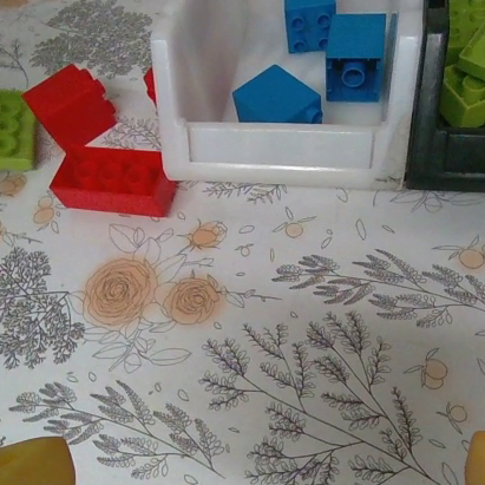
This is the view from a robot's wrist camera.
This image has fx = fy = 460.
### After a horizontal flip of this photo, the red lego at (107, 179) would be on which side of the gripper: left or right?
right

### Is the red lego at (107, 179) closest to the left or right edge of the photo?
left

